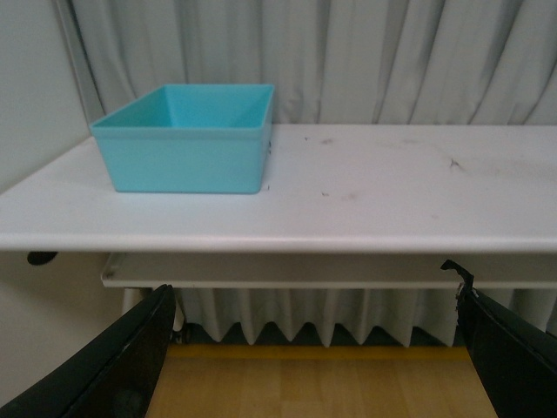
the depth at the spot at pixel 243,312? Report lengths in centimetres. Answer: 93.0 cm
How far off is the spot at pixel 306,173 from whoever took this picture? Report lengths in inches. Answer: 22.6 in
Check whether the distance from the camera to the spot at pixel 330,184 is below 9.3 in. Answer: no
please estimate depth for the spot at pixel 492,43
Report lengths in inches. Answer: 26.3 in
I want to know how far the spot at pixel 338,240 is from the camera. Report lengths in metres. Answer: 0.429 m
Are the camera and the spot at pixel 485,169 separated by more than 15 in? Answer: yes
